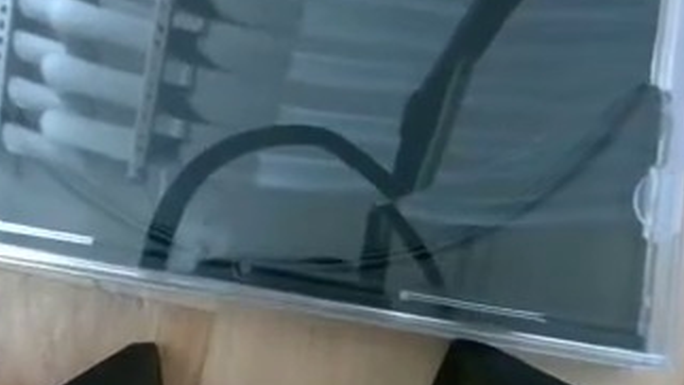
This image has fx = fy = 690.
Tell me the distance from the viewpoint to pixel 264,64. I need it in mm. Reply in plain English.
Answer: Around 111 mm.
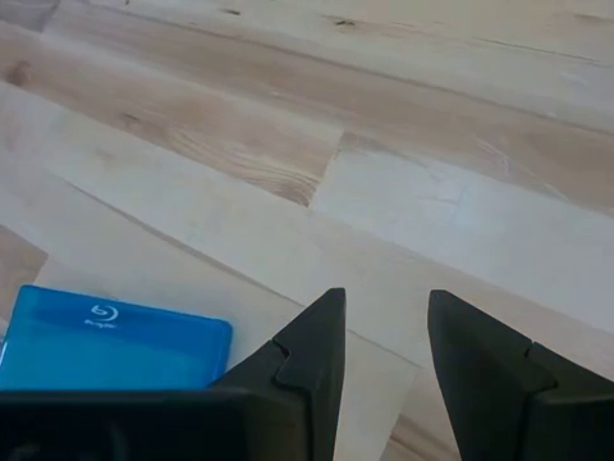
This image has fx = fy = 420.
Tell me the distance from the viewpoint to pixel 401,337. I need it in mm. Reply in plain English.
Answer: Around 178 mm.
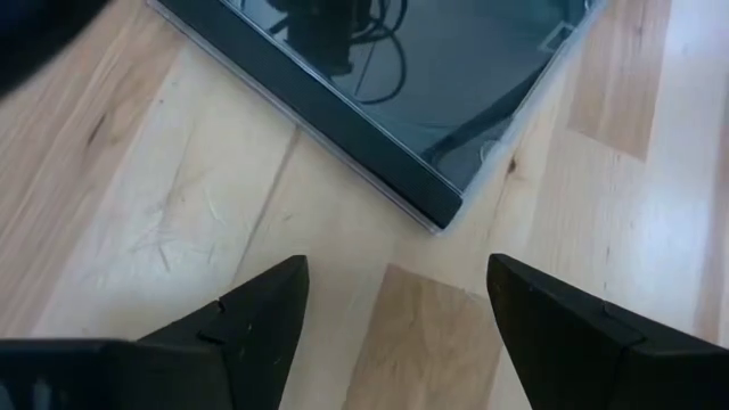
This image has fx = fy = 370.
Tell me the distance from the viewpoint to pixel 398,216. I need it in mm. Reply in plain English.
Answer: Around 131 mm.
